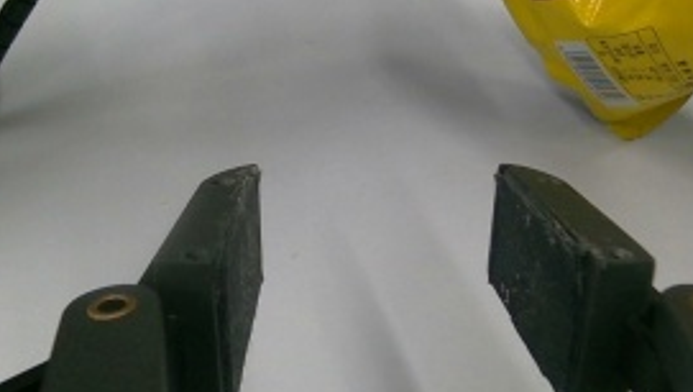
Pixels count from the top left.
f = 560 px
What is the distance between the camera and pixel (476, 234)?
A: 3.2 inches
B: 7.3 inches
C: 4.9 inches
B
Is pixel (361, 3) nearer the camera than pixel (551, 224), or is it the reverse?
A: pixel (361, 3)
B: pixel (551, 224)
B
how far between pixel (663, 73) and pixel (543, 383)
A: 1.9 inches
B: 0.5 inches
C: 3.7 inches
D: 1.0 inches
C
Is the camera more than 3.6 inches away from pixel (543, 383)?
A: Yes
B: No
A
Give the depth of pixel (241, 208) relative to the camera.
A: 1.0 inches
B: 0.5 inches
C: 1.9 inches
D: 3.6 inches
D
dist pixel (551, 224) to pixel (280, 349)?
A: 4.3 inches
B: 2.5 inches
A
camera to pixel (663, 73) distance pls
A: 4.3 inches
B: 2.9 inches
C: 6.3 inches
C
How far from the camera would you say pixel (280, 349) is?
A: 6.7 inches
B: 12.6 inches
A
